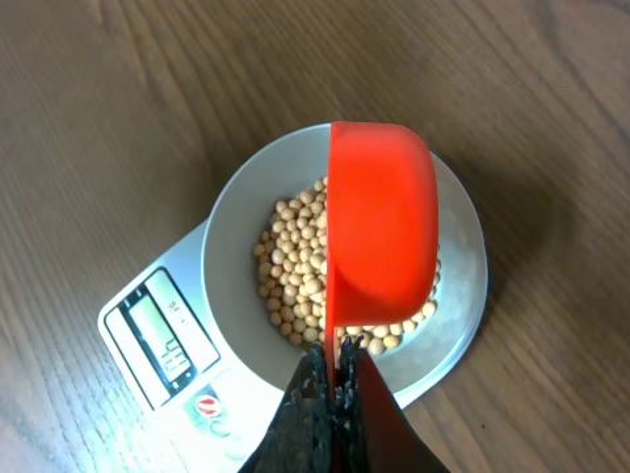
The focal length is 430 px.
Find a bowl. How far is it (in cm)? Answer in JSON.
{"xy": [281, 171], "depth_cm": 20.7}
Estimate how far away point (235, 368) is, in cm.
24.0
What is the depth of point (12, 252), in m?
0.30
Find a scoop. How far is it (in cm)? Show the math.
Pixel: (381, 175)
Opposite edges: (380, 323), (384, 123)
Span in pixels = √((384 − 380)² + (323 − 123)²) = 200 px
Actual span ≈ 4.8 cm
Distance from the camera = focal length × actual span / span in pixels = 430 × 4.8 / 200 = 10.3 cm
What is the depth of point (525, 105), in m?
0.26
